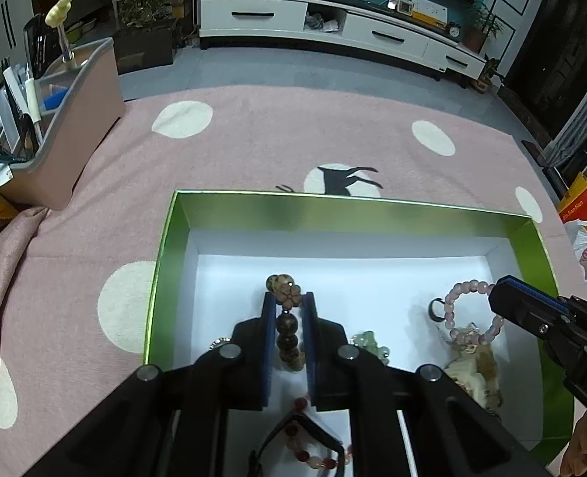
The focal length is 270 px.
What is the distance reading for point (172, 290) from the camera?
0.12 metres

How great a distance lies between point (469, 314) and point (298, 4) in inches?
63.58

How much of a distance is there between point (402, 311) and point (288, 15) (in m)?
1.61

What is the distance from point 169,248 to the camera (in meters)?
0.12

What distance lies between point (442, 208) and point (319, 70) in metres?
1.43

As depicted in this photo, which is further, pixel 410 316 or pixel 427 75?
pixel 427 75

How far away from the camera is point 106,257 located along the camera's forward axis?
0.17m

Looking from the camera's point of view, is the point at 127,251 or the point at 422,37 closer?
the point at 127,251

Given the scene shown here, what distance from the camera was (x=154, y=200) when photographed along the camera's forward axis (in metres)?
0.20

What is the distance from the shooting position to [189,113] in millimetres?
265

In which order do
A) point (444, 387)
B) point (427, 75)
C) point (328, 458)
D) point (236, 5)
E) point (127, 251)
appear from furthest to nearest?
point (427, 75), point (236, 5), point (127, 251), point (328, 458), point (444, 387)

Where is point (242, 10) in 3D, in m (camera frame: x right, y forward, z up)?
(-0.274, 1.059, 1.246)

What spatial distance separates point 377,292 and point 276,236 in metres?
0.09

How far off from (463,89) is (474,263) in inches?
88.50

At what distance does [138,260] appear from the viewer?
17.8 cm

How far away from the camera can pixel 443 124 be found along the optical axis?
1.122 ft

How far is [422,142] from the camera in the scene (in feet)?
1.00

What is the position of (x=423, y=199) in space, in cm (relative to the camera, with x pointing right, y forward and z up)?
(13.4, 25.2, 3.9)

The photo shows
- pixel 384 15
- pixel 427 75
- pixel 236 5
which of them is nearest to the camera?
pixel 236 5

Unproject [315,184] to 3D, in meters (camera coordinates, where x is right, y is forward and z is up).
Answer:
(0.020, 0.240, 0.049)

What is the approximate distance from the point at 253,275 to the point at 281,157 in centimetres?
12.3

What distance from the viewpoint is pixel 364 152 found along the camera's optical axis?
272mm
